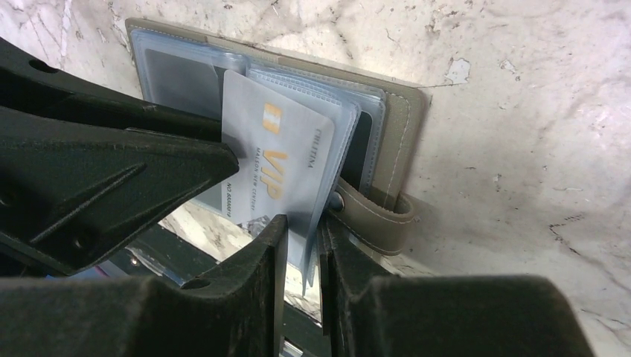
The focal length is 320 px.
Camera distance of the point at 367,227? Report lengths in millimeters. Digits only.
133
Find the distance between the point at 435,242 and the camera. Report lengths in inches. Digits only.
5.2
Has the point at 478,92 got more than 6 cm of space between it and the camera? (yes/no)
Yes.
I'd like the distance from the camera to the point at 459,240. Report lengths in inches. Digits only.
4.9
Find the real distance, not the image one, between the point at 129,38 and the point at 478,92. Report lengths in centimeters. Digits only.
18.0
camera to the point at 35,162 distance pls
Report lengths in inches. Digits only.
4.3
